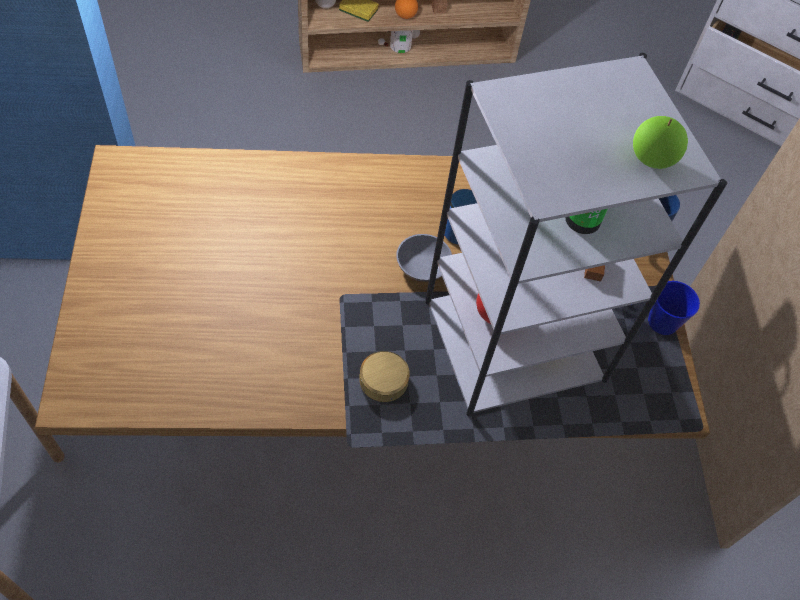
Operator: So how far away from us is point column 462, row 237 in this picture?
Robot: about 4 feet
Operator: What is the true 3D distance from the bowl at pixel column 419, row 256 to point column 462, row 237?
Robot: about 1 foot
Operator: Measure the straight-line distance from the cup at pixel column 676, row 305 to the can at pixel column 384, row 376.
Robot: about 2 feet
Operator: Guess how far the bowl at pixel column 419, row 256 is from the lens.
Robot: about 5 feet
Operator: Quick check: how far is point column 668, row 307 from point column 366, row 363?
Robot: about 2 feet
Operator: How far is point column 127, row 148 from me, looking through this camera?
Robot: about 6 feet
